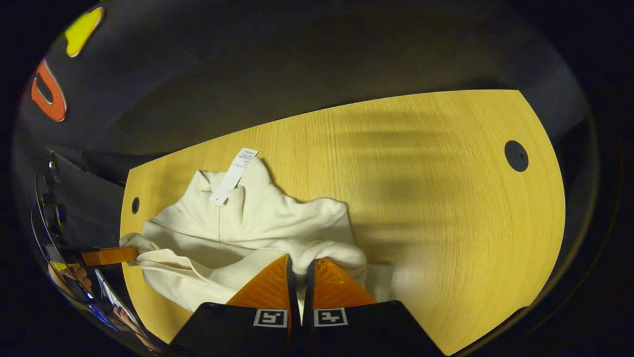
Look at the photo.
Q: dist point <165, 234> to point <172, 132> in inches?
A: 10.0 inches.
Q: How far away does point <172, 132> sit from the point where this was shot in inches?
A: 13.3 inches.
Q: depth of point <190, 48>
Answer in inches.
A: 6.0 inches.
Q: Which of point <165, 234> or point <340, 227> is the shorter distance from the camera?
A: Point <340, 227>.
